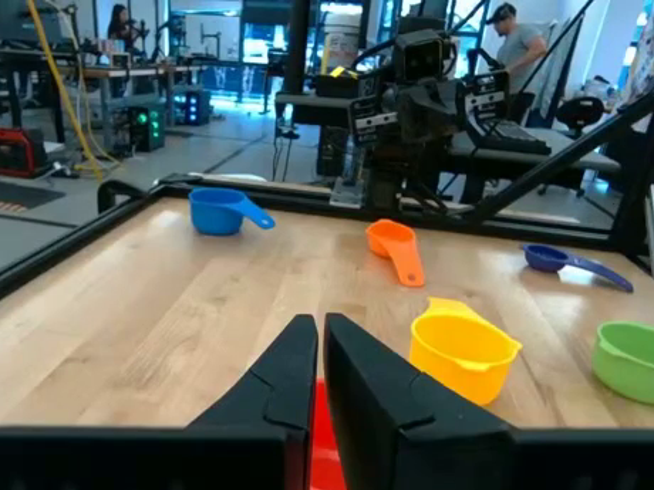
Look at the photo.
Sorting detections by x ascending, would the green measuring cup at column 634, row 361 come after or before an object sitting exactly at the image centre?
after
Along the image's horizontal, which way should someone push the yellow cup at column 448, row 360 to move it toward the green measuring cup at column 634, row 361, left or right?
right
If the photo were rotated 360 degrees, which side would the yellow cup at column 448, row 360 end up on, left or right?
right
